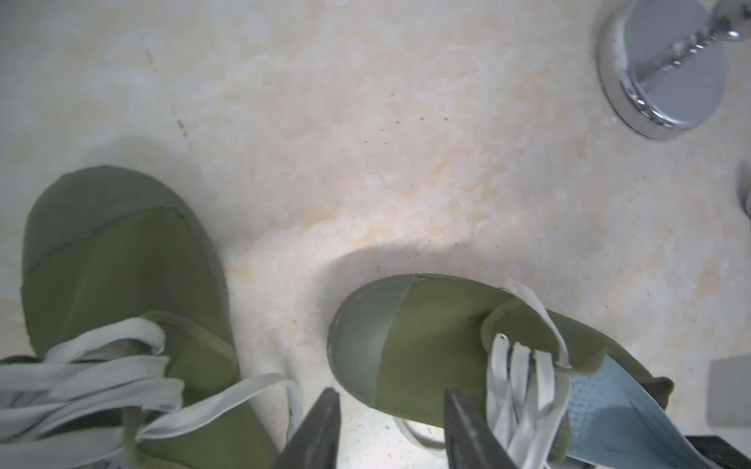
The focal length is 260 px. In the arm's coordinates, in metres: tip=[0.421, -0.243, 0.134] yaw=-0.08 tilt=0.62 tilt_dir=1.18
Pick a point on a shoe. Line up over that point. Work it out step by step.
Shoe: at (131, 391)
Where the gripper would land: (360, 349)
Gap right in the picture ≈ -0.100 m
Gap up in the picture ≈ -0.003 m
Picture right, in the arm's axes = (cos(yaw), sin(yaw)) = (cos(-0.08), sin(-0.08)) = (0.997, -0.080)
Picture up, in the arm's axes = (-sin(yaw), cos(yaw)) = (0.080, 0.997)
Move = gap right · picture right + gap up · picture up = -0.100 · (0.997, -0.080) + (-0.003) · (0.080, 0.997) = (-0.100, 0.005) m
New position = tip + move = (0.421, -0.243) + (-0.100, 0.005) = (0.321, -0.238) m
Distance to move = √((-0.100)² + 0.005²) = 0.100 m
Lined up before moving (within 0.02 m)? 0.100 ≥ 0.02, so no
